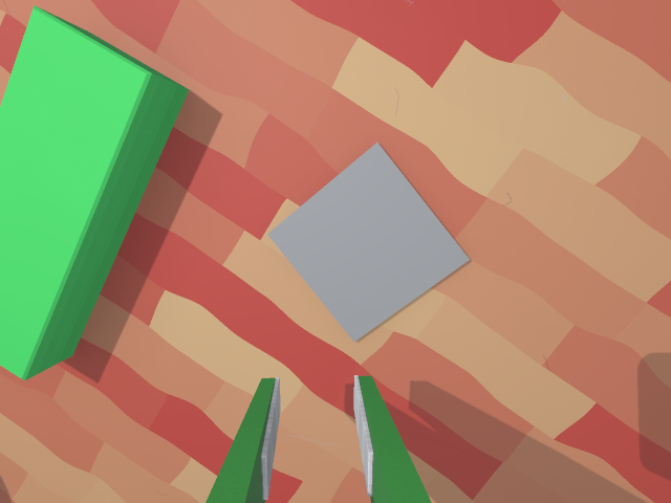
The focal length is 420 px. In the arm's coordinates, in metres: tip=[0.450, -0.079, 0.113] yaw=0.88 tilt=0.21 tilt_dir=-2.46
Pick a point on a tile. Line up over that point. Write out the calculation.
Tile: pixel (367, 243)
Spot straight below the gripper: (333, 351)
Gap right in the picture ≈ 0.013 m
Gap up in the picture ≈ 0.044 m
Picture right, in the arm's axes = (cos(yaw), sin(yaw)) = (cos(0.88), sin(0.88)) = (0.637, 0.771)
Picture up, in the arm's axes = (-sin(yaw), cos(yaw)) = (-0.771, 0.637)
Move = gap right · picture right + gap up · picture up = 0.013 · (0.637, 0.771) + 0.044 · (-0.771, 0.637) = (-0.026, 0.038) m
Goal = tip + move = (0.450, -0.079) + (-0.026, 0.038) = (0.424, -0.041) m
Distance to move = √((-0.026)² + 0.038²) = 0.046 m
Lined up to begin with (within 0.02 m)? 0.046 ≥ 0.02, so no
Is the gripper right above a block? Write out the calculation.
Block: pixel (70, 180)
Spot straight below the gripper: (333, 351)
Gap right in the picture ≈ -0.088 m
Gap up in the picture ≈ 0.067 m
Picture right, in the arm's axes = (cos(yaw), sin(yaw)) = (cos(0.88), sin(0.88)) = (0.637, 0.771)
Picture up, in the arm's axes = (-sin(yaw), cos(yaw)) = (-0.771, 0.637)
Move = gap right · picture right + gap up · picture up = -0.088 · (0.637, 0.771) + 0.067 · (-0.771, 0.637) = (-0.108, -0.025) m
Goal = tip + move = (0.450, -0.079) + (-0.108, -0.025) = (0.342, -0.104) m
Distance to move = √((-0.108)² + (-0.025)²) = 0.111 m
Lined up (within 0.02 m)? 0.111 ≥ 0.02, so no
